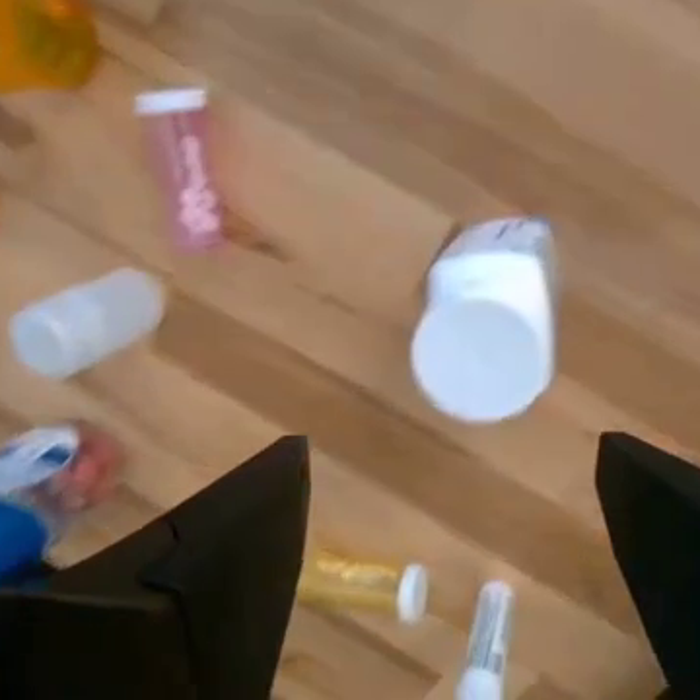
If someone pokes the left side of the pink bottle seen at column 168, row 107 from the camera's perspective, does it slide farther or closer with respect to the small white-capped bottle seen at column 492, row 621?

closer

In normalised coordinates running from -1 at the right edge to +1 at the left edge, is the small white-capped bottle seen at column 492, row 621's horizontal coordinate negative or positive?

negative

Scanning this photo from bottom to top, which of the small white-capped bottle seen at column 492, row 621 or the pink bottle seen at column 168, row 107 do you reach last?

the pink bottle

